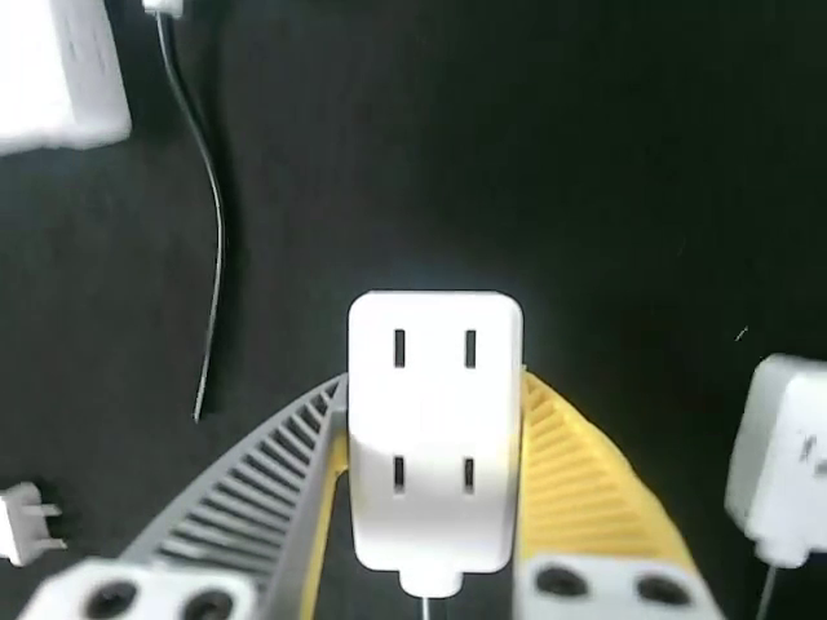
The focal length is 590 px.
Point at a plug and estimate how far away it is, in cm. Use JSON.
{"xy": [26, 522], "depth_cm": 19.5}
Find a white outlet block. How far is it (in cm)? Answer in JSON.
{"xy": [434, 438], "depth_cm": 11.1}
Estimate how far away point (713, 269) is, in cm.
16.9
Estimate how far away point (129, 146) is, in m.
0.18
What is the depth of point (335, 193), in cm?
17.8
